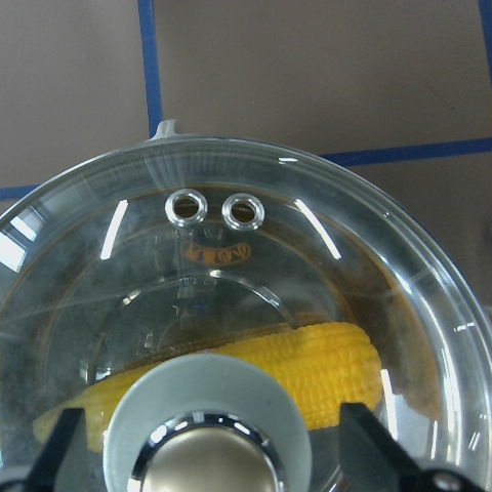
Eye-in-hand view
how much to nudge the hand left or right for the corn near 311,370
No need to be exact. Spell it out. Fifty-three millimetres to the right.
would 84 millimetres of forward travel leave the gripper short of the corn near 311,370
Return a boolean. False
